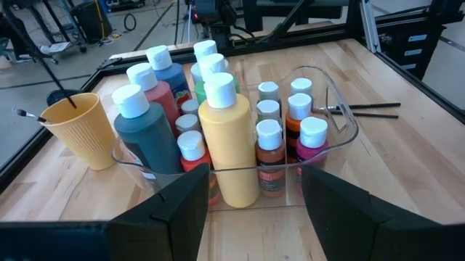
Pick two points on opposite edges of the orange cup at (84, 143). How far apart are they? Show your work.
Physical size ≈ 11.8 cm
Opposite edges: (65, 99), (95, 169)
Apparent size = sqrt((95 - 65)^2 + (169 - 99)^2) = 76 px
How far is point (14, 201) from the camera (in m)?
0.357
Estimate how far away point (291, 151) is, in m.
0.275
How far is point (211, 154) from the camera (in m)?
0.240
